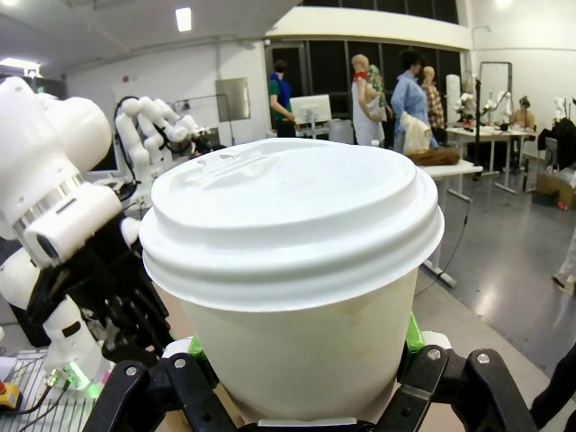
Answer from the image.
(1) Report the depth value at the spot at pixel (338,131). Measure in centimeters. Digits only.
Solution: 460.5
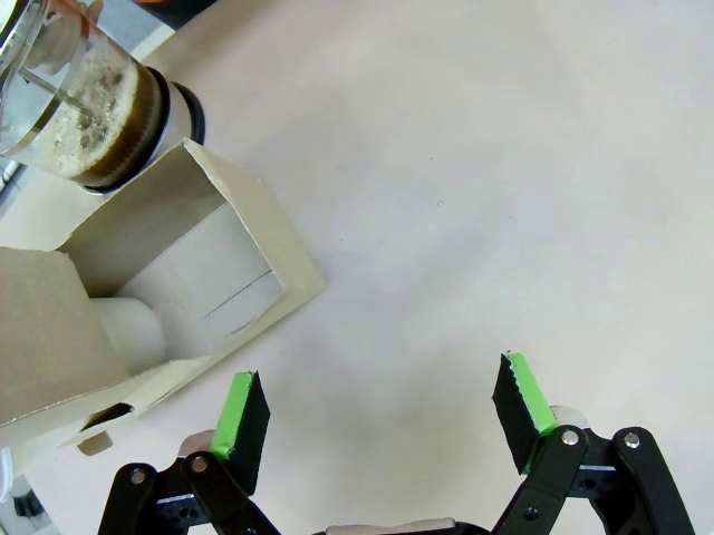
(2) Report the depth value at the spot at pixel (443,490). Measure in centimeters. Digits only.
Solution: 22.4
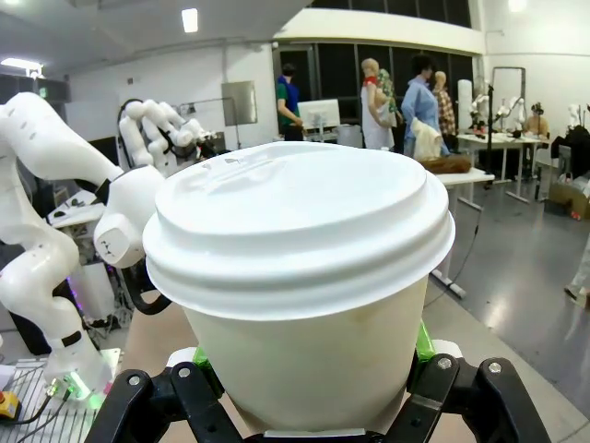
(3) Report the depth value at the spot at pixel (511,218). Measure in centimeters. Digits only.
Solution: 330.3
